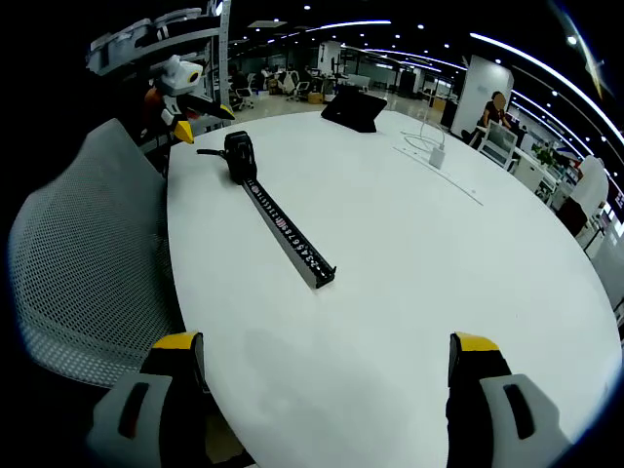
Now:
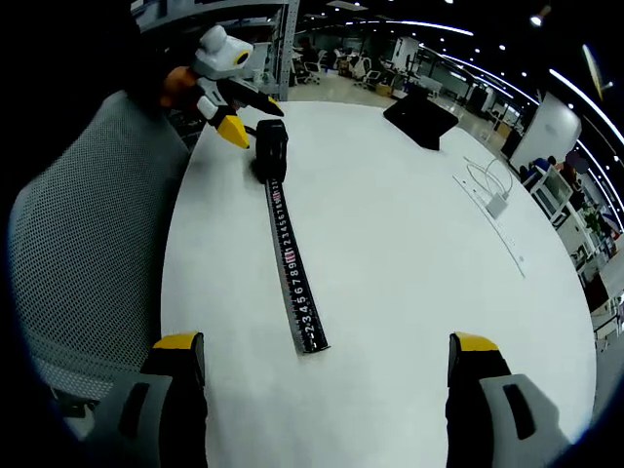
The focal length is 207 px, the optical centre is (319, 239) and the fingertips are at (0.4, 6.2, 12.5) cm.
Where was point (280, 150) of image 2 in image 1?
[249, 153]
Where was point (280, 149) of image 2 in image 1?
[249, 152]
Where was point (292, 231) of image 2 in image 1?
[282, 211]
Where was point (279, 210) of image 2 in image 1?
[261, 196]
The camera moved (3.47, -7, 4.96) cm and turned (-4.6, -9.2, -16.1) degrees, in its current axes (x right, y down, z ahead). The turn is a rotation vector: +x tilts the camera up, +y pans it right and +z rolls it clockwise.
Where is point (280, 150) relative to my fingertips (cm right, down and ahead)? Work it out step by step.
Same point in image 1: (249, 153)
Lens distortion: too large to triangulate
Depth: about 26.9 cm
Right of the camera: about -5.5 cm
Down from the camera: about -12.4 cm
Offset = (right, down, depth) - fingertips = (-5.5, -12.4, 26.9) - (0.4, 6.2, 12.5) = (-5.9, -18.6, 14.4) cm
Would the fingertips close on that exact spot? no
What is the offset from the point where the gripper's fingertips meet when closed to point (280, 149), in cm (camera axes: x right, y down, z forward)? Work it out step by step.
Same point in image 1: (249, 152)
Lens distortion: too large to triangulate
Depth: about 26.9 cm
Right of the camera: about -5.6 cm
Down from the camera: about -12.6 cm
Offset = (right, down, depth) - fingertips = (-5.6, -12.6, 26.9) - (0.4, 6.2, 12.5) = (-6.0, -18.8, 14.4) cm
Would the fingertips close on that exact spot? no
